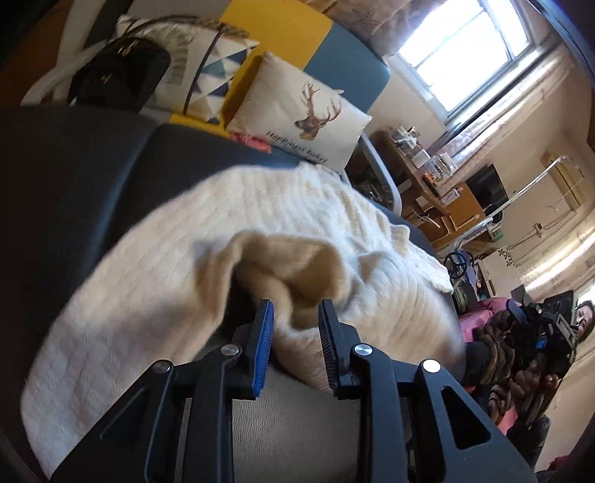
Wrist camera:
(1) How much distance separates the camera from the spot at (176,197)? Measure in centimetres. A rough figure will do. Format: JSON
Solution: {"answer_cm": 24}
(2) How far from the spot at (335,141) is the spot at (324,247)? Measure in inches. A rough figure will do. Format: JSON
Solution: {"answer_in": 28}
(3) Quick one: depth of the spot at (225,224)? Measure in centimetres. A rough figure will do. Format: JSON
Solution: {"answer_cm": 25}
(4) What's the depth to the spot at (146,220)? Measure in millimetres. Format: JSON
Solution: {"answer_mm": 200}
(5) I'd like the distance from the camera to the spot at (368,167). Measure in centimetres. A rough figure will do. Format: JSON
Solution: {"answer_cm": 136}
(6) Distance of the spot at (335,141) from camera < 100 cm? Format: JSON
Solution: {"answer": true}
